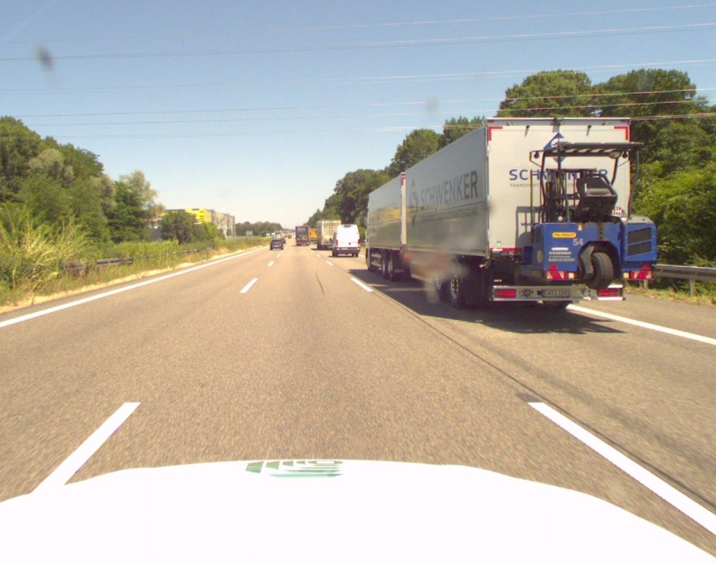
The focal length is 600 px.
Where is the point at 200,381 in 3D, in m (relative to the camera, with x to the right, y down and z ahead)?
(-1.72, 1.04, 6.39)

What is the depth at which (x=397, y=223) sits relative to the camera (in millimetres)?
20094

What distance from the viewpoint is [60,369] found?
6.89 m

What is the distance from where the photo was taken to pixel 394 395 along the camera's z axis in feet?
19.4

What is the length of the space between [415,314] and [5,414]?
27.5 feet

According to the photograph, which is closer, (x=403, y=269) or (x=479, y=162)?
(x=479, y=162)

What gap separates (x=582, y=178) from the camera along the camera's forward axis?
9.36m

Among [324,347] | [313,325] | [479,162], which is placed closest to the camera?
[324,347]

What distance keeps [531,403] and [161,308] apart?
31.9ft

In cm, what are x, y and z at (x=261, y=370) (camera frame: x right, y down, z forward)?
(-116, 99, 700)

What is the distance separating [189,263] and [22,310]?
2374 cm

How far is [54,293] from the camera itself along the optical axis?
52.3ft

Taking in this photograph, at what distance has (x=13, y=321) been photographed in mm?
10966

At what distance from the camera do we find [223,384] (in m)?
6.29

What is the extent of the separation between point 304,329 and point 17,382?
4.75m

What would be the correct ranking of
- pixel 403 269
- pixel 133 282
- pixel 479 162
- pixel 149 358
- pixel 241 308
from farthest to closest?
1. pixel 133 282
2. pixel 403 269
3. pixel 241 308
4. pixel 479 162
5. pixel 149 358

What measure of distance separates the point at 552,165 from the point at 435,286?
22.7 feet

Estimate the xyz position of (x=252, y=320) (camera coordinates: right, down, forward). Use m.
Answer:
(-2.08, 0.69, 11.35)

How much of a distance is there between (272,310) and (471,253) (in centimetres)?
433

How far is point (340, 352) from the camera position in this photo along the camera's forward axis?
8.14 m

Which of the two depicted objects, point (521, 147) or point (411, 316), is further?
point (411, 316)

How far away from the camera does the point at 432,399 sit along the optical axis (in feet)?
19.6

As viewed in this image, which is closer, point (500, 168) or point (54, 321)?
point (500, 168)
